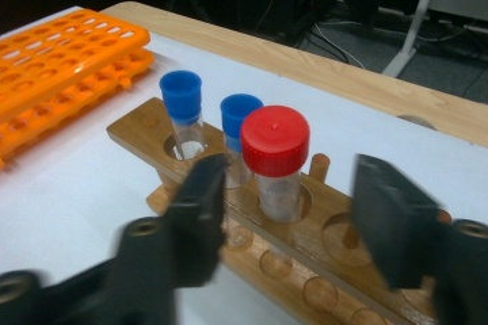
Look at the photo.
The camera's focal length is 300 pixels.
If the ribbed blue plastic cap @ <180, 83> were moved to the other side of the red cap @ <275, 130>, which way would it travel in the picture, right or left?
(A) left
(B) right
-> (B) right
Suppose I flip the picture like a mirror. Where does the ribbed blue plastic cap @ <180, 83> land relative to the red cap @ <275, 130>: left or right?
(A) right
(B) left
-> (A) right
